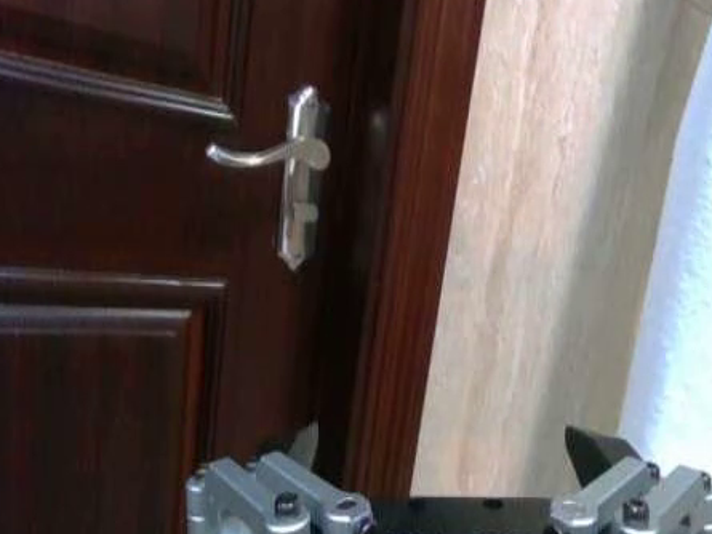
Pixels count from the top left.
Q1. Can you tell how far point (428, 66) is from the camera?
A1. 49.0 centimeters

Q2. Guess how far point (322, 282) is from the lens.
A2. 61.5 centimeters

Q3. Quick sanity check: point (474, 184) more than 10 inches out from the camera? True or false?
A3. true

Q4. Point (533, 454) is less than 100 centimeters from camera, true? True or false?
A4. true

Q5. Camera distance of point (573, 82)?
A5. 56.8 centimeters

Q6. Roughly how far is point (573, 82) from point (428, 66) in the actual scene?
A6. 19.6 centimeters

